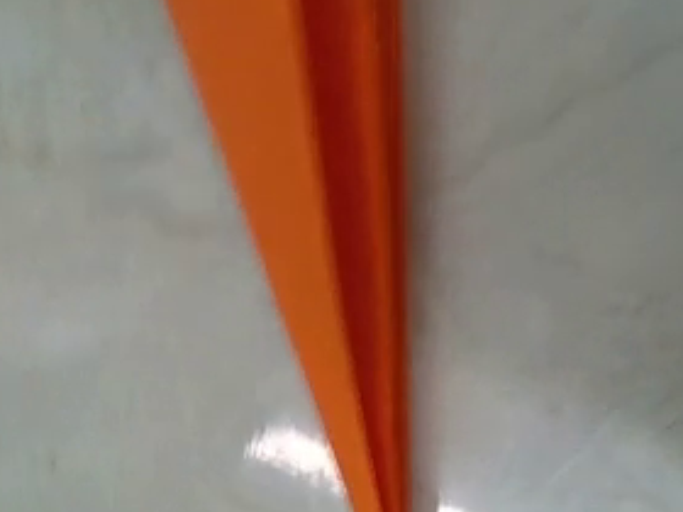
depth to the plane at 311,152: 0.153 metres
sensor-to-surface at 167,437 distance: 0.177 metres
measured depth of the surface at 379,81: 0.147 metres
